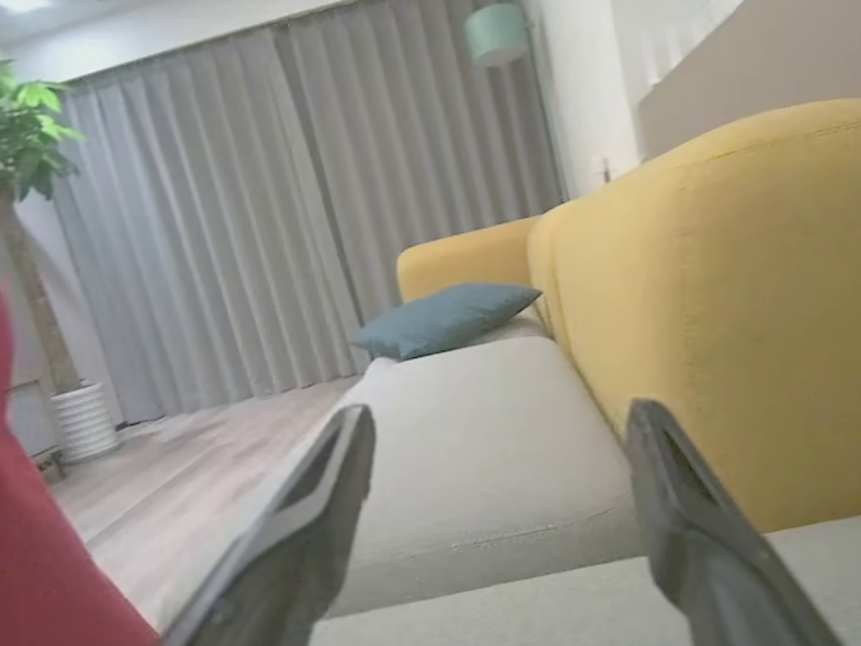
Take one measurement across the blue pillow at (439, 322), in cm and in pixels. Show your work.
True size: about 52.4 cm
Endpoints: (365, 349), (532, 289)
Size in pixels = sqrt((532 - 365)^2 + (349 - 289)^2) = 177 px
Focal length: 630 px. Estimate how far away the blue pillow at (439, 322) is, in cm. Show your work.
Depth = focal length * true size / size in pixels = 630 * 52.4 / 177 = 186.5 cm
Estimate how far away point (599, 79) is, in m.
2.036
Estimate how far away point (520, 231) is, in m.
2.873
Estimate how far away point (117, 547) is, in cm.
184.2
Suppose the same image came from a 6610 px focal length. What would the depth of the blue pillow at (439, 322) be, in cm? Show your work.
Depth = focal length * true size / size in pixels = 6610 * 52.4 / 177 = 1956.9 cm
